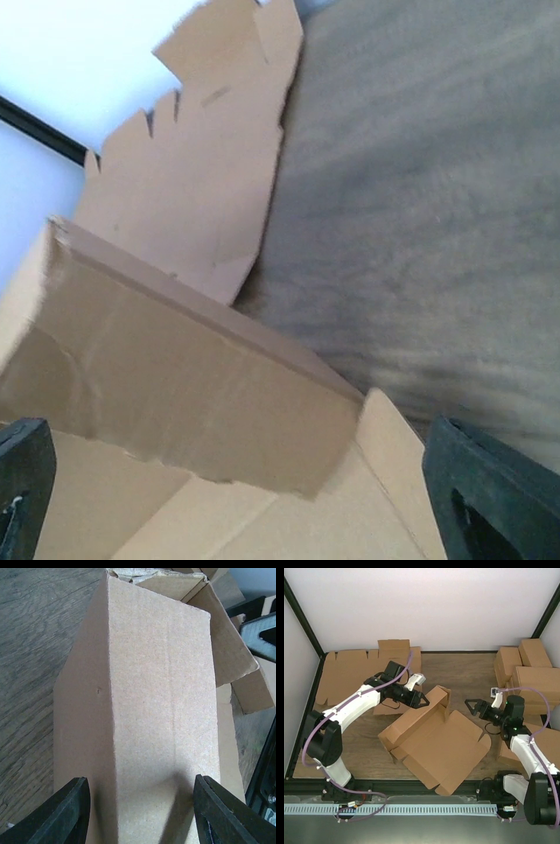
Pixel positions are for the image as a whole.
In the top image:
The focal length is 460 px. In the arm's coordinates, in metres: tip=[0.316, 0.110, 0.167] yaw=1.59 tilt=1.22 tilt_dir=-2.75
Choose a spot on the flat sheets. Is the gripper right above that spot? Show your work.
Flat sheets: at (201, 188)
Going straight down, the gripper lands at: (516, 524)
Error right in the image ≈ -0.209 m
Error up in the image ≈ 0.351 m
Image right, in the arm's axes = (cos(yaw), sin(yaw)) = (cos(1.59), sin(1.59)) = (-0.019, 1.000)
Image up, in the arm's axes = (-sin(yaw), cos(yaw)) = (-1.000, -0.019)
Move = error right × image right + error up × image up = -0.209 × (-0.019, 1.000) + 0.351 × (-1.000, -0.019) = (-0.347, -0.216) m
Goal = tip + move = (0.316, 0.110) + (-0.347, -0.216) = (-0.031, -0.106) m
Length of the move = √((-0.347)² + (-0.216)²) = 0.409 m
Lined up (within 0.02 m)? 0.409 ≥ 0.02, so no
